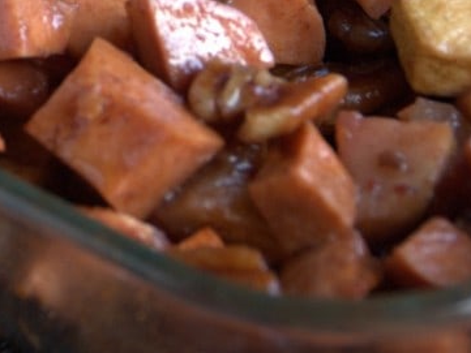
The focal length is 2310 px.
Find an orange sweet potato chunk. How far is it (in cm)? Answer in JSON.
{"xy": [121, 130], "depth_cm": 35.9}
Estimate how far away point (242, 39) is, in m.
0.38
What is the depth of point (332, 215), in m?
0.35
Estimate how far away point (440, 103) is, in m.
0.38
